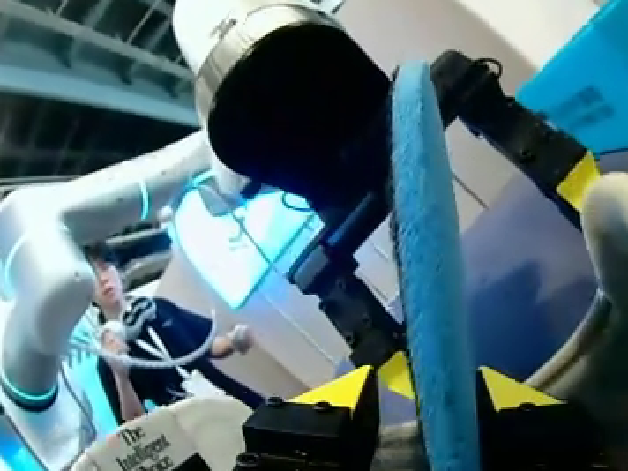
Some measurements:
The 3D distance between pixel (461, 82) and pixel (166, 71) comes to twenty feet.
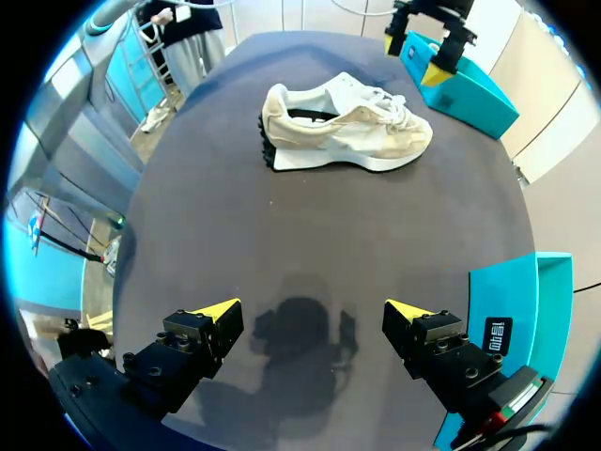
The 3D distance between pixel (373, 141) and pixel (305, 348) comes to one foot.
